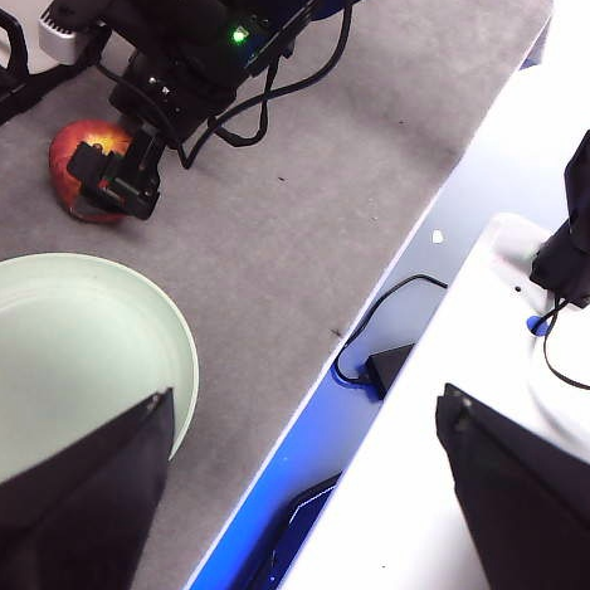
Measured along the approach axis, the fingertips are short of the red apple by 34.1 centimetres.
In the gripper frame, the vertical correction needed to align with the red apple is 2.6 centimetres up.
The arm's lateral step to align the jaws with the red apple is 15.0 centimetres to the left.
